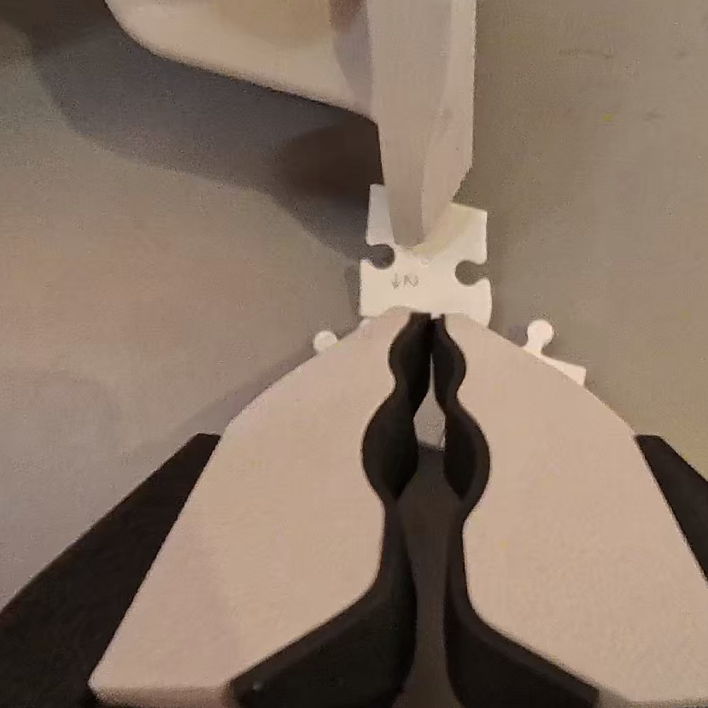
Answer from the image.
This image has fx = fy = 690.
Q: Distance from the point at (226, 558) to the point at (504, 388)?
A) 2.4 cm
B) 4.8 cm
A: B) 4.8 cm
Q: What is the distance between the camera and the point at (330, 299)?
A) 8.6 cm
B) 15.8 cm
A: B) 15.8 cm
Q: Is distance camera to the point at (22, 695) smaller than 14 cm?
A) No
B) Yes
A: B) Yes
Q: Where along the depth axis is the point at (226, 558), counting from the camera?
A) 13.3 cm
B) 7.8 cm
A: B) 7.8 cm
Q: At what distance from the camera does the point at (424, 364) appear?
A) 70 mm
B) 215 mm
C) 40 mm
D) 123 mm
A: D) 123 mm
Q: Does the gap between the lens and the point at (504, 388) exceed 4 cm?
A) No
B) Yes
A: B) Yes
